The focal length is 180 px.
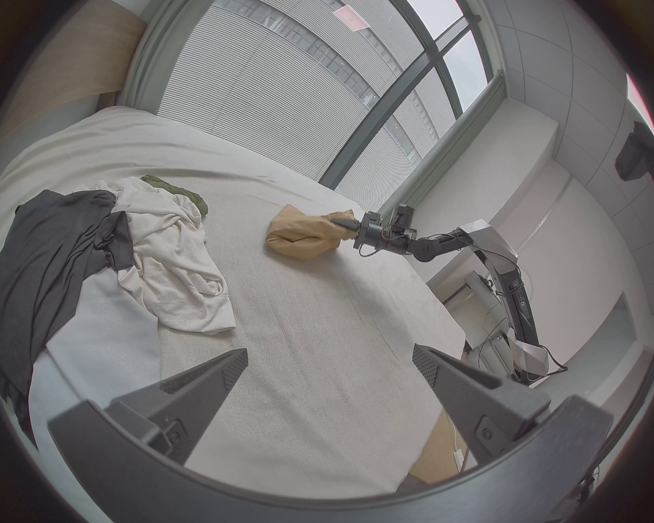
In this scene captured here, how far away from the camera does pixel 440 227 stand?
174.7cm

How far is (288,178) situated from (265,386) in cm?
93.6

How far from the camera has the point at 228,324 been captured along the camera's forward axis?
0.690 ft

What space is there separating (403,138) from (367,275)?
4.862ft

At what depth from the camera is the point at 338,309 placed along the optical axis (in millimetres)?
390

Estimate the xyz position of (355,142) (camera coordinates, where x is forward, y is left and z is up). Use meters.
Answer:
(1.247, -0.234, 0.964)

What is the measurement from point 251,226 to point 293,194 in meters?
0.384

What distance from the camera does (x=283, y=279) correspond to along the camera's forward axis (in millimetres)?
352

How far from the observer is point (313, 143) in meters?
1.197

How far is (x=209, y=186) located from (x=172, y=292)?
1.163ft

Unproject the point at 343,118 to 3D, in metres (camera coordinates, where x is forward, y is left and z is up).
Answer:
(1.132, -0.127, 1.111)

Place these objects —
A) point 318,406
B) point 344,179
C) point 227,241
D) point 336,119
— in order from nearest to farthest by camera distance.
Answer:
1. point 318,406
2. point 227,241
3. point 336,119
4. point 344,179

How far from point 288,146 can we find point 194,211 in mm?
1138

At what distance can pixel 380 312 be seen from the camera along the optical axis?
48.1 centimetres

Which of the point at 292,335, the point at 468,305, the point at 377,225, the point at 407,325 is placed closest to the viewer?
the point at 292,335

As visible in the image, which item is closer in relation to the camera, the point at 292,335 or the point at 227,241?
the point at 292,335

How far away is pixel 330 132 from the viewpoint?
3.873 ft

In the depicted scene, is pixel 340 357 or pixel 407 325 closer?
pixel 340 357

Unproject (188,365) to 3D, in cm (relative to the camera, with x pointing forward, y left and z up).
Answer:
(15.2, 15.8, -11.9)

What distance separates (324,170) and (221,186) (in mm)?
1170

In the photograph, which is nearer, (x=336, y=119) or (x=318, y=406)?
(x=318, y=406)

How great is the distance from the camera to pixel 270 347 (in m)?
0.236

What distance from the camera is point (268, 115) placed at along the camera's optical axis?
0.905 meters
